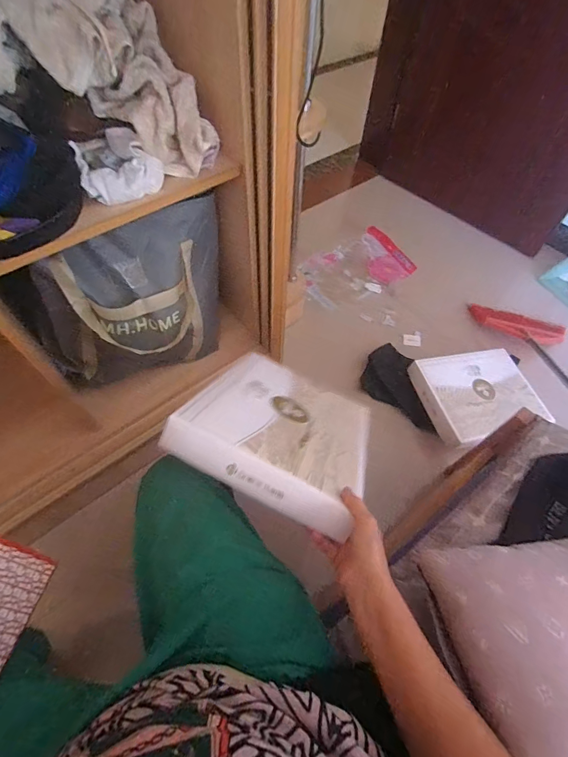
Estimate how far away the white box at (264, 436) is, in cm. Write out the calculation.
Endpoints: (182, 406), (362, 497)
Real span ≈ 34.5 cm
Span in pixels = √((362 − 182)² + (497 − 406)²) = 202 px
Focal length ≈ 370 px
Depth = focal length × real span / span in pixels = 370 × 34.5 / 202 = 63.2 cm
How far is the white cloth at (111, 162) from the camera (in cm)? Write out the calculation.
Endpoints: (81, 185), (161, 163)
Real span ≈ 14.4 cm
Span in pixels = √((161 − 81)² + (185 − 163)²) = 83 px
Depth = focal length × real span / span in pixels = 370 × 14.4 / 83 = 64.2 cm
